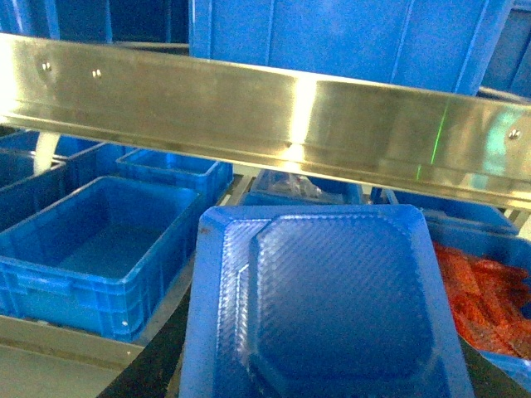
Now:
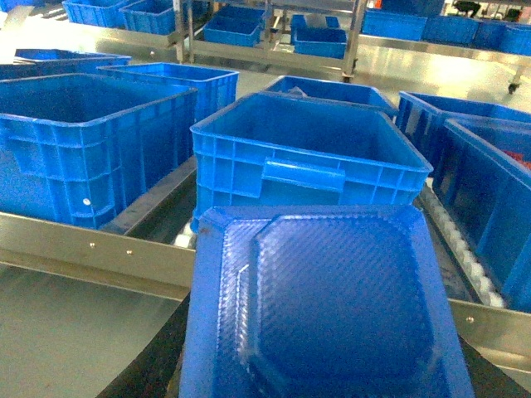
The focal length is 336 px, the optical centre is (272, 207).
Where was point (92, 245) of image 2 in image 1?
[128, 353]
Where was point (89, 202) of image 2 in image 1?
[126, 323]
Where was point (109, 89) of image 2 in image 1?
[129, 189]
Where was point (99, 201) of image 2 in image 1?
[133, 319]
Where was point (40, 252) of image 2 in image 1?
[88, 354]
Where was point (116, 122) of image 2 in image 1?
[145, 264]
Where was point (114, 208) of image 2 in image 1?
[143, 322]
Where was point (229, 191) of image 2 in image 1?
hidden
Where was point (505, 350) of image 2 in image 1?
out of view
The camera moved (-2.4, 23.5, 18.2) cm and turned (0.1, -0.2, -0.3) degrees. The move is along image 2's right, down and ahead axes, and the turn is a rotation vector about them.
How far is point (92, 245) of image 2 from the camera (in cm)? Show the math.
In image 1: (128, 353)
Lens distortion: small
Corrected for the turn = (128, 353) rotated by (-0.1, 0.2, 0.3) degrees = (129, 353)
Shift in y = 353 - 245 = 108 px
Pixels from centre = 353 - 207 = 146 px
Depth = (focal length * move down - pixels from centre * move ahead) / shift = (336 * 23.5 - 146 * 18.2) / 108 = (7896 - 2657.2) / 108 = 5238.8 / 108 = 48.5 cm
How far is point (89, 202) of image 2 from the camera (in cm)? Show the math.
In image 1: (126, 323)
Lens distortion: small
Corrected for the turn = (126, 323) rotated by (-0.1, 0.2, 0.3) degrees = (127, 323)
Shift in y = 323 - 202 = 121 px
Pixels from centre = 323 - 207 = 116 px
Depth = (focal length * move down - pixels from centre * move ahead) / shift = (336 * 23.5 - 116 * 18.2) / 121 = (7896 - 2111.2) / 121 = 5784.8 / 121 = 47.8 cm
